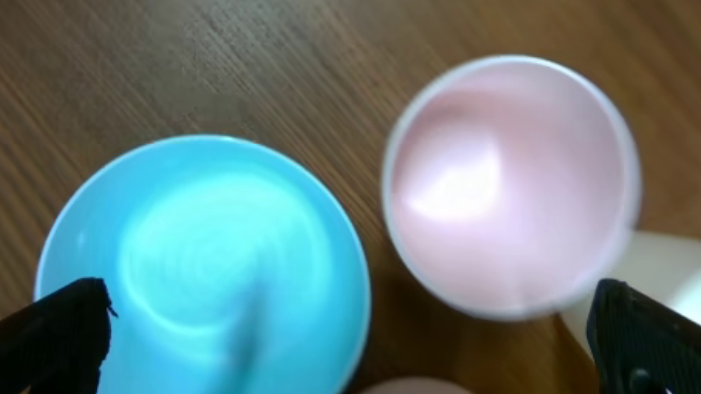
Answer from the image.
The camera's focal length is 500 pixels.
Counting only the direction the gripper points, the light blue bowl seen at column 209, row 227 is ahead of the jaw tips by 11.3 cm.
In this image, the light blue bowl seen at column 209, row 227 sits on the gripper's left.
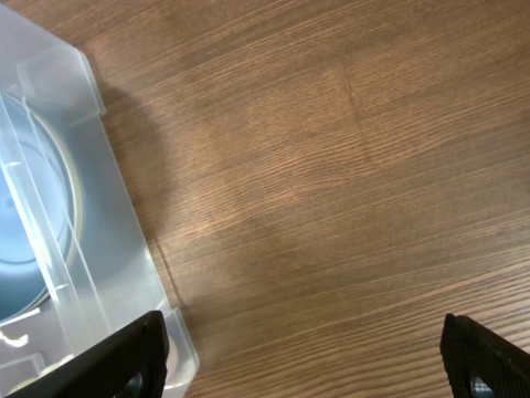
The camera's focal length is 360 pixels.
Counting only the direction the gripper points, the container seen at column 31, row 84 is ahead of the jaw tips by 20.4 cm.
In this image, the container seen at column 31, row 84 sits on the gripper's left.
